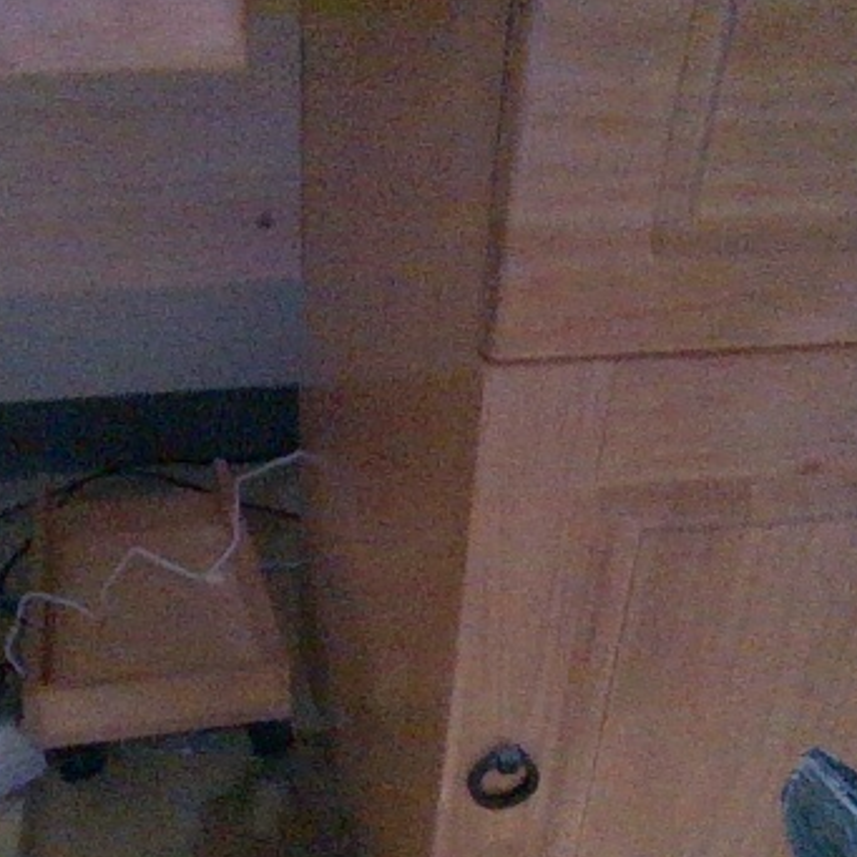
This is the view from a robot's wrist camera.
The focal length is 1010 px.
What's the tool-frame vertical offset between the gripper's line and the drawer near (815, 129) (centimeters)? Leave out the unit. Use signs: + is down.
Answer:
-2.1
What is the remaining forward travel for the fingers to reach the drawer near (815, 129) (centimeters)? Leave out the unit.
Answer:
36.0
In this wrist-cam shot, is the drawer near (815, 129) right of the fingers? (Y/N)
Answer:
Y.
